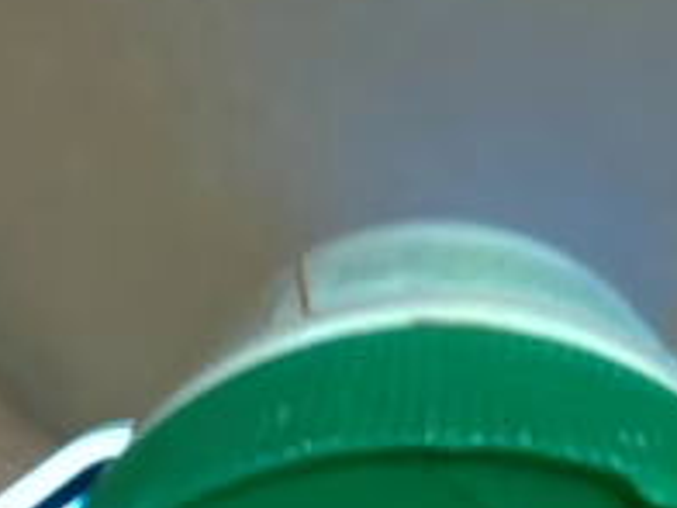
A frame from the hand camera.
pixel [316, 101] range from camera: 28.6cm
pixel [157, 254] z-depth: 34.9cm
which nearer pixel [12, 374] or pixel [122, 191]: Pixel [122, 191]
nearer item, pixel [63, 146] vs pixel [620, 84]: Pixel [620, 84]
